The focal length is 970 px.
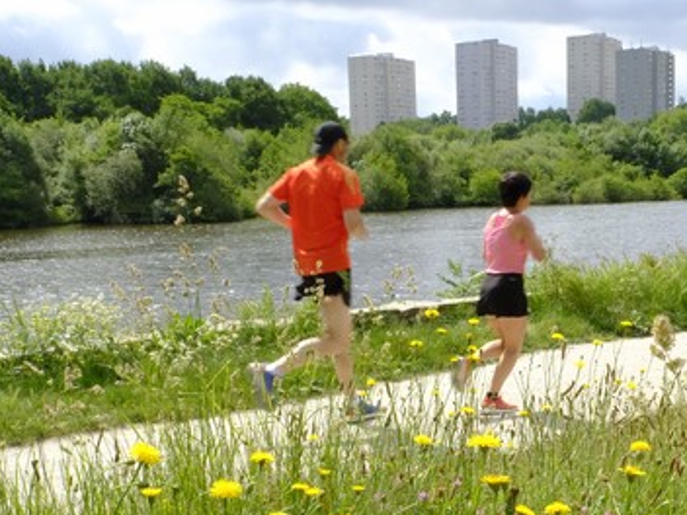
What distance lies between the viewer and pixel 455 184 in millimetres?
66924

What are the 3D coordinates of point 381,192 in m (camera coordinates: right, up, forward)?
(2.52, 4.16, 62.83)

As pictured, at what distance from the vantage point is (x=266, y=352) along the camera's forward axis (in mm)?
8637

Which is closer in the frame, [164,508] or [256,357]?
[164,508]

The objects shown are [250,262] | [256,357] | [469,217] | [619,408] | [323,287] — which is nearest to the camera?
[619,408]

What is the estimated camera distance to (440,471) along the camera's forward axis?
328 centimetres

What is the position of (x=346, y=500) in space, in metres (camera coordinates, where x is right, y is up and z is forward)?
(0.01, -0.78, 3.13)

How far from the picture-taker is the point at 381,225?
167 ft

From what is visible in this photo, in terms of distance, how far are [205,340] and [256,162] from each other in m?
64.9

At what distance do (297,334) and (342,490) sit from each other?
5.64 metres

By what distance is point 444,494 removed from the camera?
298cm

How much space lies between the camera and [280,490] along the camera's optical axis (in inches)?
114

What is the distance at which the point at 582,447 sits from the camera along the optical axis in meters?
3.62

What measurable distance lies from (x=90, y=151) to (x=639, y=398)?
180ft

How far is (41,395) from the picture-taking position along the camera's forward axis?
23.8 ft

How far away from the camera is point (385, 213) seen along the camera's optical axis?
61.8m

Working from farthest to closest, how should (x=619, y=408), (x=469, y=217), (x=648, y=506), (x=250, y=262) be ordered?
(x=469, y=217)
(x=250, y=262)
(x=619, y=408)
(x=648, y=506)

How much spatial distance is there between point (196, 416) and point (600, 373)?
3.00 meters

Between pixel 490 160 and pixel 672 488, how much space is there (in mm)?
71913

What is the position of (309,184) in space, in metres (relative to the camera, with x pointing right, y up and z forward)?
(-0.20, 0.46, 6.32)

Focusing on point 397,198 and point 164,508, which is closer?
point 164,508

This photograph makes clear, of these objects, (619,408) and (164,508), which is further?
(619,408)

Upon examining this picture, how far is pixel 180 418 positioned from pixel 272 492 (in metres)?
0.98
